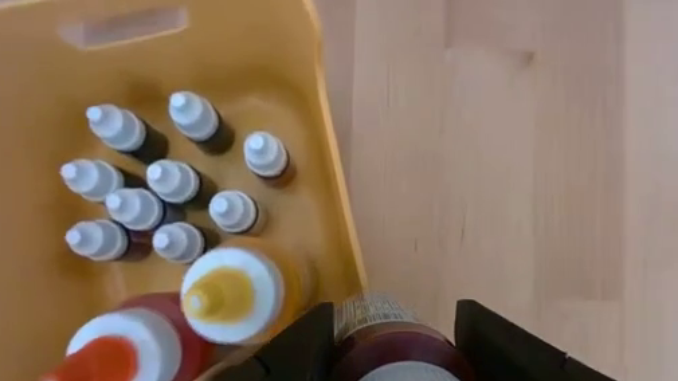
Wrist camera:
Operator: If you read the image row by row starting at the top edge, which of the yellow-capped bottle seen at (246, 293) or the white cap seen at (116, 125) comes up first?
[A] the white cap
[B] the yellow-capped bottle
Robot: [A] the white cap
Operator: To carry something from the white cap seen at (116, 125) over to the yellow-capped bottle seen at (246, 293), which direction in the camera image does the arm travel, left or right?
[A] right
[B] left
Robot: [A] right
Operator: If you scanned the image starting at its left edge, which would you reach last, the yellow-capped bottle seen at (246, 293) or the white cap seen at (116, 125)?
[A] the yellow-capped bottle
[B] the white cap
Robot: [A] the yellow-capped bottle
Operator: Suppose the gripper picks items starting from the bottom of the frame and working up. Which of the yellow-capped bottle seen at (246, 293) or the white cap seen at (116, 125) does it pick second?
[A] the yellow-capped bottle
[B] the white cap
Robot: [B] the white cap
